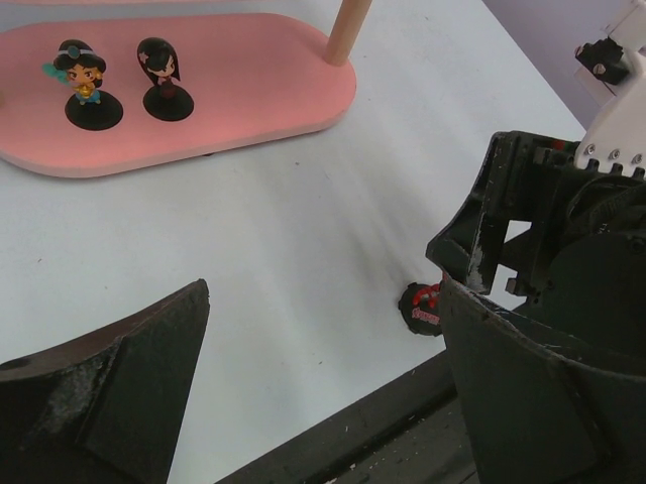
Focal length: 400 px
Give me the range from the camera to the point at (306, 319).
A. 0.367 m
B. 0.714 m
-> A.
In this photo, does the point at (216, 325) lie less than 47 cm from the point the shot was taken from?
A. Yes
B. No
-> A.
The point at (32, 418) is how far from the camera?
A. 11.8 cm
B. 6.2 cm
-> B.
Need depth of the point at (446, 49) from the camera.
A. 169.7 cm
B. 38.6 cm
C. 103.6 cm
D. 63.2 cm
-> D.
